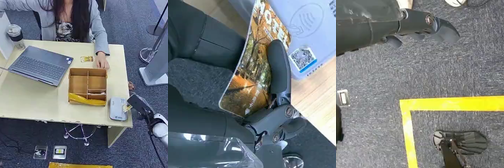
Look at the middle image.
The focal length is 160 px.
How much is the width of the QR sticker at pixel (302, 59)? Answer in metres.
Roughly 0.022 m

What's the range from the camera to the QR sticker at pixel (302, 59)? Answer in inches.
Roughly 6.3 in

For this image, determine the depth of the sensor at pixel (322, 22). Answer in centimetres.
Roughly 14.9 cm

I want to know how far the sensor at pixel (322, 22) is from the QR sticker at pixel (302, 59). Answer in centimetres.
Roughly 3.8 cm

